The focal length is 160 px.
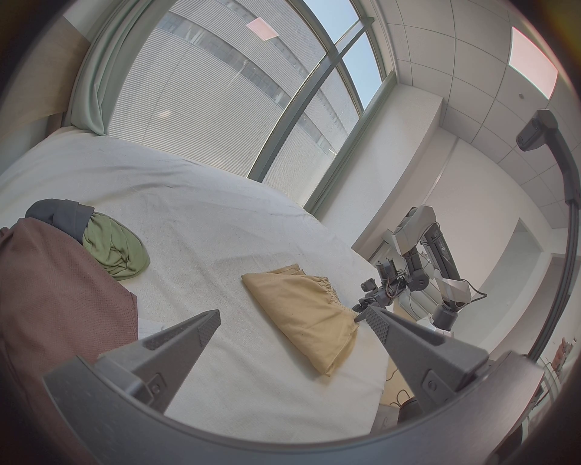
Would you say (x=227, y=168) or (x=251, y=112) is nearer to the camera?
(x=251, y=112)

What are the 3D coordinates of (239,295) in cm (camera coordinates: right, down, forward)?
(-10.2, 12.4, 29.3)

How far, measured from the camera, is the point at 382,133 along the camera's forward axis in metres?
1.762

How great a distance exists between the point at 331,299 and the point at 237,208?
508mm

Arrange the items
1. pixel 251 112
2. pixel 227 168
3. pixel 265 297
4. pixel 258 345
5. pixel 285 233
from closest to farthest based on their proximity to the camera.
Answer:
pixel 258 345 < pixel 265 297 < pixel 285 233 < pixel 251 112 < pixel 227 168

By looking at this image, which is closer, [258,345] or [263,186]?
[258,345]

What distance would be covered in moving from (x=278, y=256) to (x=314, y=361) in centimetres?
32.6

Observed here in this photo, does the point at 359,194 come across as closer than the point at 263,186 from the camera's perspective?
No

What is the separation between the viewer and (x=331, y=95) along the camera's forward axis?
1.399 m

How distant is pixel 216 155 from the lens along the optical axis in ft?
3.874

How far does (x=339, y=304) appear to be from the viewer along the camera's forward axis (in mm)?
407

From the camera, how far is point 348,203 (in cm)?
208.5

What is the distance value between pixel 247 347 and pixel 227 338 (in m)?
0.035

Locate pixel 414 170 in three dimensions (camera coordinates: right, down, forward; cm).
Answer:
(202.2, -101.1, 204.0)

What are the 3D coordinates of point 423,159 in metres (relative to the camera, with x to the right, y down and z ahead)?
(2.233, -1.229, 1.984)

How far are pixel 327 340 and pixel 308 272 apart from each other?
282 mm

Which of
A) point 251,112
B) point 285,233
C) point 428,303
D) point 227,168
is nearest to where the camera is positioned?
point 285,233

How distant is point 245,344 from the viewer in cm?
21.2

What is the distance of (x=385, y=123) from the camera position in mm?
1712

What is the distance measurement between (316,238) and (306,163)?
1.279 m

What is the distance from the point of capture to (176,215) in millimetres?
369

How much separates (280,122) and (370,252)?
237.1cm

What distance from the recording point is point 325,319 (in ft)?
0.958
